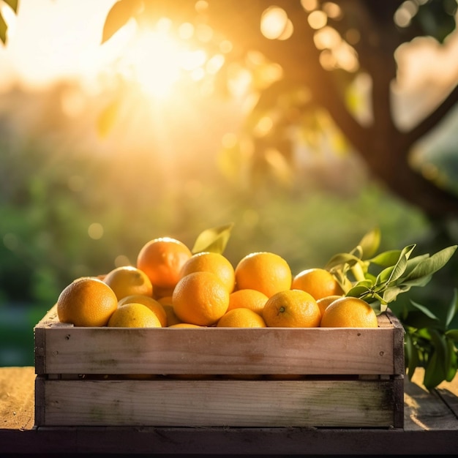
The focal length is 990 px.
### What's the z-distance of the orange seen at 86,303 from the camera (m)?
About 1.29 m.

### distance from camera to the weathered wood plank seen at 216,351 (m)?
Around 1.26 m.

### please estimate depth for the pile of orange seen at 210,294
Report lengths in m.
1.31 m from the camera.

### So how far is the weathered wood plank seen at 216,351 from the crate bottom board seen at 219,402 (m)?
The distance is about 0.07 m.

